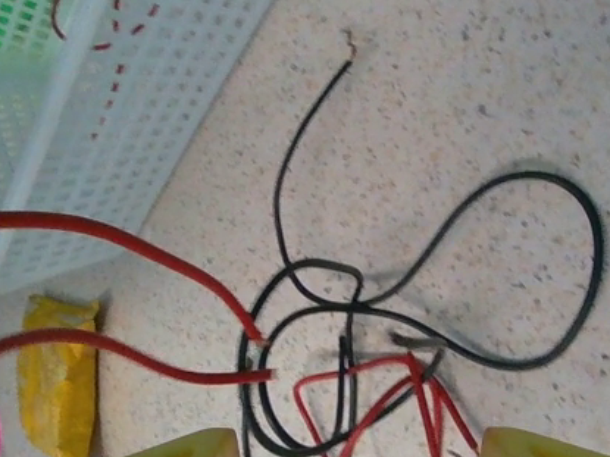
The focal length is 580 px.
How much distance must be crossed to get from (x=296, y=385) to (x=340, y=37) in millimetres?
169

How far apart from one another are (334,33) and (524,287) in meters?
0.149

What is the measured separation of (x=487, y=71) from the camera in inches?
8.50

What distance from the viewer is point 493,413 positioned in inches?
8.35

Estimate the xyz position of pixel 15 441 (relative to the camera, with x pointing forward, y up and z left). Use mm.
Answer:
(580, -210, 284)

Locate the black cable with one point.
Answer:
(569, 268)

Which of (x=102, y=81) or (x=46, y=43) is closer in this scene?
(x=102, y=81)

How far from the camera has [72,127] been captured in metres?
0.268

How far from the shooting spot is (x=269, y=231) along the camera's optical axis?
30.6 centimetres

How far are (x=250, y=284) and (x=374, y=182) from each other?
10.0 cm

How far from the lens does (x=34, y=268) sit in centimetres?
34.3

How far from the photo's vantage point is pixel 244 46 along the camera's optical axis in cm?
31.0

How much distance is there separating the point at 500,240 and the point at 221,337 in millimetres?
184

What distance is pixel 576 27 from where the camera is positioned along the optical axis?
0.628 ft

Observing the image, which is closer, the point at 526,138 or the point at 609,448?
the point at 609,448

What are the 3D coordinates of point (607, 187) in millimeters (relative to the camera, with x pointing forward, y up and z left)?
(183, 14, -100)

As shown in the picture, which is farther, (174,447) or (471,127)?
(471,127)

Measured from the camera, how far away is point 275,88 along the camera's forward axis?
30.3cm
